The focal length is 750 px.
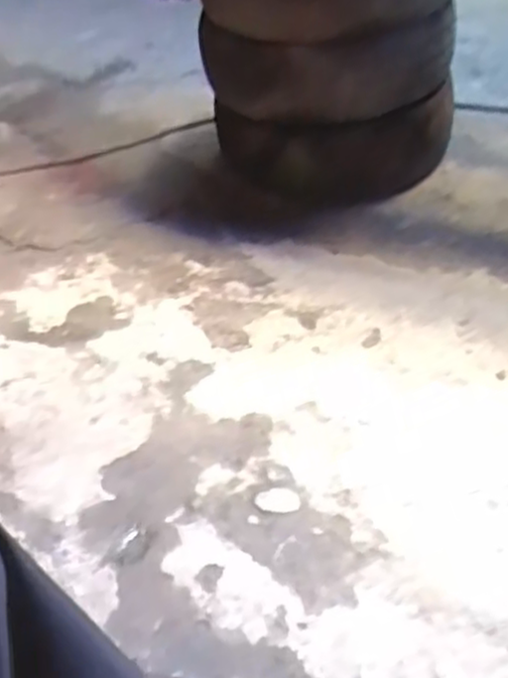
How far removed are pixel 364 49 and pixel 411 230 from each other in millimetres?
373

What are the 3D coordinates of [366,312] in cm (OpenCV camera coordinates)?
(19.8, -4.7, 130.5)

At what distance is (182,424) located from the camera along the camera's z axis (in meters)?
1.12

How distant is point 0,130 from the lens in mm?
2025

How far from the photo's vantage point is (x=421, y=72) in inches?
57.67

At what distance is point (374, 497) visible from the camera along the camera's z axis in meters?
0.98

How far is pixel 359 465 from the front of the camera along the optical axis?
3.365ft

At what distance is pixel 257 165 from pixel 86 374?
65.7 centimetres

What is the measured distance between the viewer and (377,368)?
3.911 ft

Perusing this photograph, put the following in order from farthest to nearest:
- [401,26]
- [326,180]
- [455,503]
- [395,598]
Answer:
[326,180]
[401,26]
[455,503]
[395,598]

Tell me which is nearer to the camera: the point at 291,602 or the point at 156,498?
the point at 291,602

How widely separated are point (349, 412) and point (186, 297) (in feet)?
1.37

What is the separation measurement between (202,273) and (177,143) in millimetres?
579

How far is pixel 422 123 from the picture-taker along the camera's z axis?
4.980 feet

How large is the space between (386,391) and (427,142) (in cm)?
66.0

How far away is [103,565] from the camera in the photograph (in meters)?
0.93

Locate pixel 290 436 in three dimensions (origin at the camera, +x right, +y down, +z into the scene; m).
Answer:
(0.053, 0.141, 1.093)

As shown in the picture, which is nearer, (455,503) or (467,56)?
(455,503)

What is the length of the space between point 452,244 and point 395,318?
11.03 inches

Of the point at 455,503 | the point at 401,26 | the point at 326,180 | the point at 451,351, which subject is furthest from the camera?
the point at 326,180

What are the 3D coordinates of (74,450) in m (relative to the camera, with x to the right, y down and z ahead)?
(-0.258, 0.160, 1.096)

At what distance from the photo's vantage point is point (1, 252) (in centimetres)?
152.8
